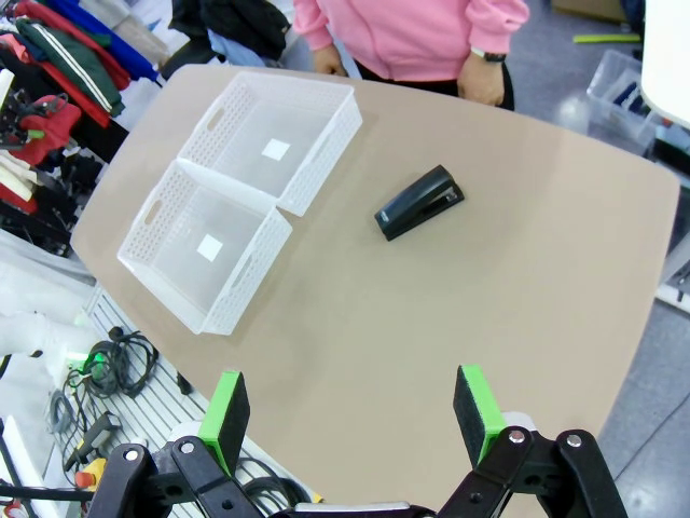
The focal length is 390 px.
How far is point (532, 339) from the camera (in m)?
0.414
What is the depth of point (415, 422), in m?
0.434
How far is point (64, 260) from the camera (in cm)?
206.5
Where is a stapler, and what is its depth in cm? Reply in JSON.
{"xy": [421, 202], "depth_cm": 47.9}
